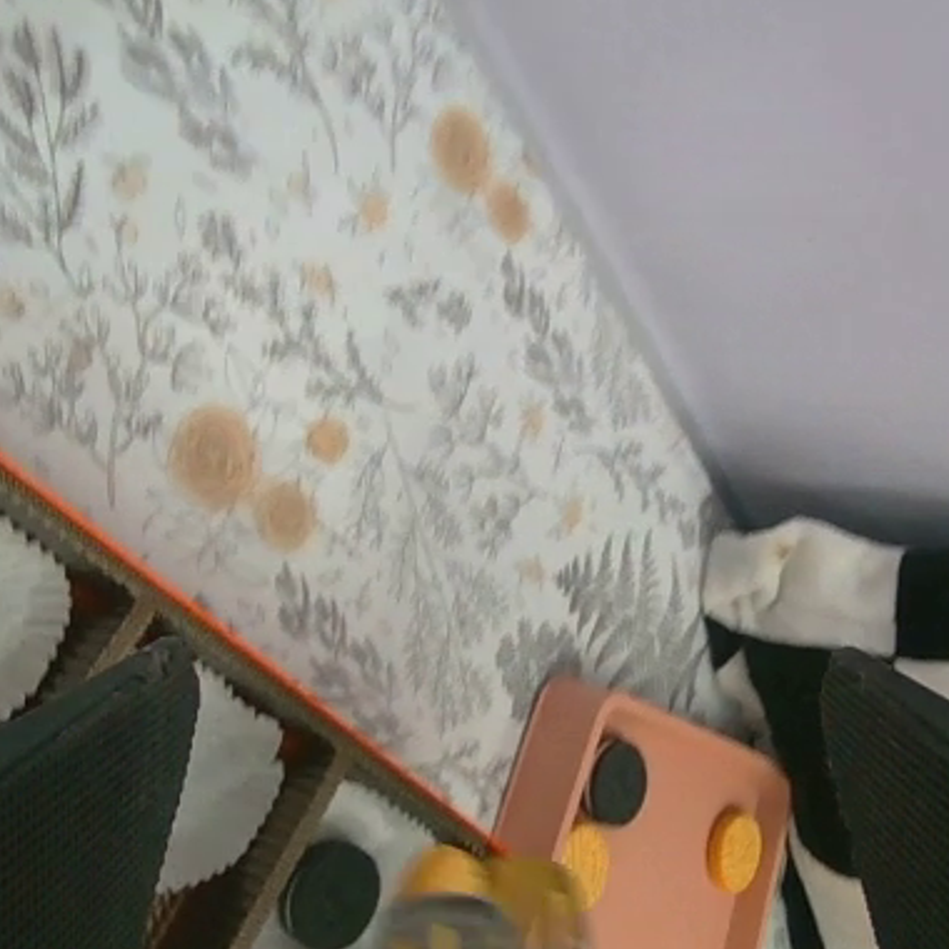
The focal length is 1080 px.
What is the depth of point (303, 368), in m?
0.452
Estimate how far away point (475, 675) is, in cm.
53.1
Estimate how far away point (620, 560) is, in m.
0.618
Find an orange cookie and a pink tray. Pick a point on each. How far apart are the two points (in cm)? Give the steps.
Orange cookie: at (737, 842), depth ~ 66.2 cm
Pink tray: at (680, 930), depth ~ 63.5 cm
Difference in the image plane ~ 5.9 cm
Depth difference = 66.2 - 63.5 = 2.7 cm
Total distance = sqrt(difference in the image plane**2 + depth difference**2) = sqrt(5.9**2 + 2.7**2) = 6.5 cm
